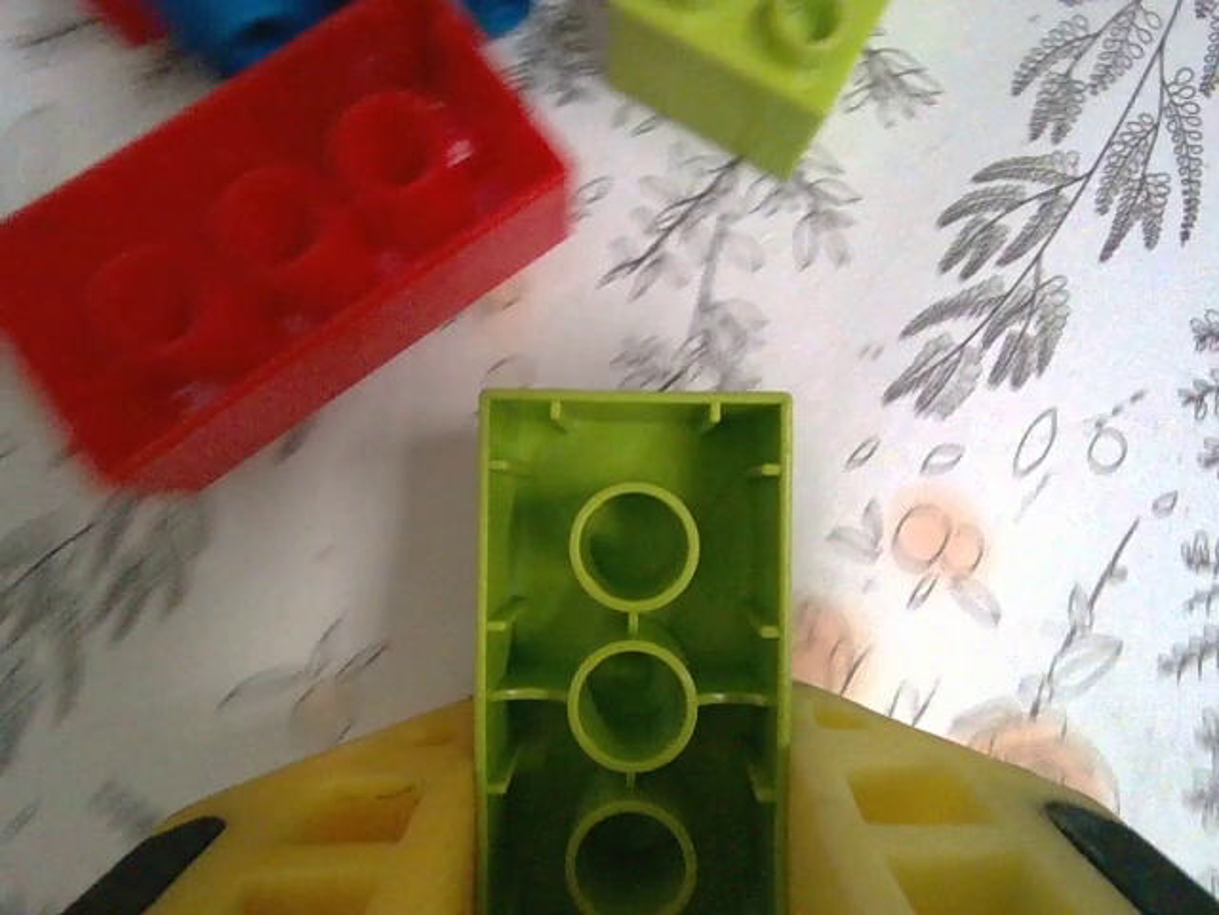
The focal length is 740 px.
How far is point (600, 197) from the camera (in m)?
0.110
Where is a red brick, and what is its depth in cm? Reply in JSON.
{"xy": [267, 267], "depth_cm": 8.3}
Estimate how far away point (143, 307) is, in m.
0.082
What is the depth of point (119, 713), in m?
0.098
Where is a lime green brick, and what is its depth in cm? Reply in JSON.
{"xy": [633, 610], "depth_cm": 7.7}
